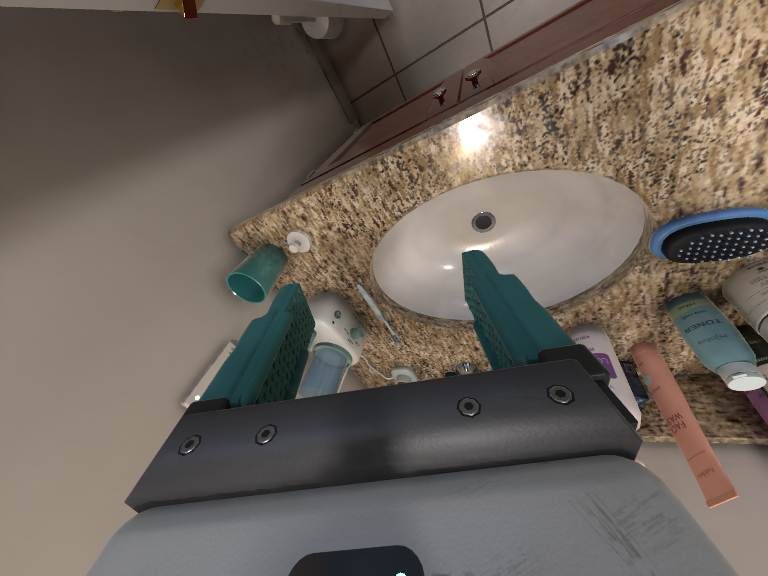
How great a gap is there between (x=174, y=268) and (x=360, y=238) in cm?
30.0

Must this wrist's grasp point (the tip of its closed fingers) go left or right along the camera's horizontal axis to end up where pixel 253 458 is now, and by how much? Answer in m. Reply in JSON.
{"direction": "left", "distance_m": 0.026}

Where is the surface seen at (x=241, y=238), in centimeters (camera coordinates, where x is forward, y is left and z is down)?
(54.9, 27.2, -9.5)

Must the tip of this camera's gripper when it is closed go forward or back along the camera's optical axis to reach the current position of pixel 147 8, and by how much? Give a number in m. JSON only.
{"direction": "forward", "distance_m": 0.097}

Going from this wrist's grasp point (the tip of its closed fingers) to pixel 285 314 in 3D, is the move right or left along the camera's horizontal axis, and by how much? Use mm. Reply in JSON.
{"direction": "left", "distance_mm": 43}

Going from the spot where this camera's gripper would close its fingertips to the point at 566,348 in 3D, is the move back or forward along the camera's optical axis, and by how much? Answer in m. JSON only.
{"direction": "back", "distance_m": 0.078}

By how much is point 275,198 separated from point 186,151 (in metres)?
0.196

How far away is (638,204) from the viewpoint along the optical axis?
0.393m

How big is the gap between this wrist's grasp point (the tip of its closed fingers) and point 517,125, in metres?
0.303

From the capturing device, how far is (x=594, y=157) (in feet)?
1.105

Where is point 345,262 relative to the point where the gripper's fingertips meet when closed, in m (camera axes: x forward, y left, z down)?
(0.378, 0.071, -0.048)

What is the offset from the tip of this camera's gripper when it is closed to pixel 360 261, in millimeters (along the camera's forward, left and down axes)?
(369, 43, -49)

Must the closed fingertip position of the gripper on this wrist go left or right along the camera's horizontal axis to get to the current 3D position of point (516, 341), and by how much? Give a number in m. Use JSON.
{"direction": "right", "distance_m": 0.039}

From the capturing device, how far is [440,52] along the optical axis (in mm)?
984

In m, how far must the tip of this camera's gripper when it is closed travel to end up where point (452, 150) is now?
0.289

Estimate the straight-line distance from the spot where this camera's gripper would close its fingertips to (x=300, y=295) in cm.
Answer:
4.3

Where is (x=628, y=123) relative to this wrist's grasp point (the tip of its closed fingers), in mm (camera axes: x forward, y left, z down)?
(156, -264, -178)

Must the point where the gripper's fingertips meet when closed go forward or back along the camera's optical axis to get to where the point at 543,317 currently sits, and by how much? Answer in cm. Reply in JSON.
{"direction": "back", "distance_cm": 6.4}

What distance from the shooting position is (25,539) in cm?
28.5

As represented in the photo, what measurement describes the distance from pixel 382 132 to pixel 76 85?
0.576 metres
